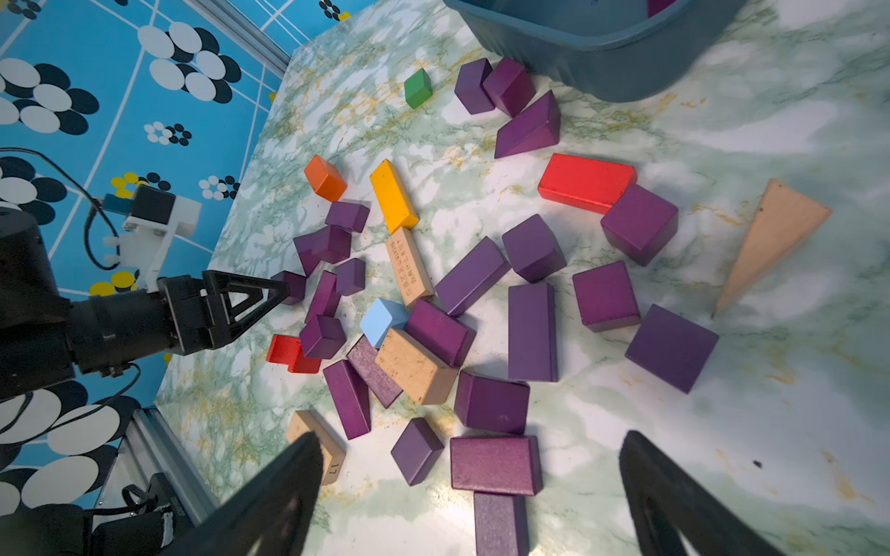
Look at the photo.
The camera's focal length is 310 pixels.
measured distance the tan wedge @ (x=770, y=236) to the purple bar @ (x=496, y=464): 18.0 centimeters
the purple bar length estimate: 5.8 centimeters
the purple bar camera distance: 19.0 centimeters
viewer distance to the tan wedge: 14.3 centimeters
